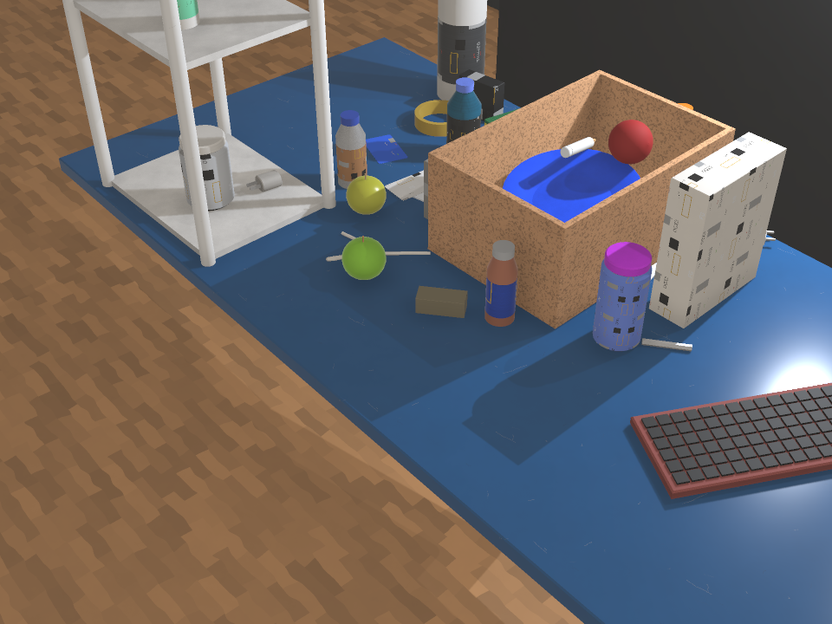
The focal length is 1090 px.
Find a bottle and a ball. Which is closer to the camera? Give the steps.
Bottle: pixel (463, 110), depth ~ 180.1 cm
Ball: pixel (630, 141), depth ~ 161.1 cm
Depths: 161.1 < 180.1
Closer to the camera: ball
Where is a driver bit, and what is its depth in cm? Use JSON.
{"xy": [666, 344], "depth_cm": 148.4}
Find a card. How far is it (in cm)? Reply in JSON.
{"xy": [385, 149], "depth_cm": 189.9}
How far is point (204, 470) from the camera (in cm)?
241.8
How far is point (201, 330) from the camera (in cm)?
279.1
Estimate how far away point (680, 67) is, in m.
2.130
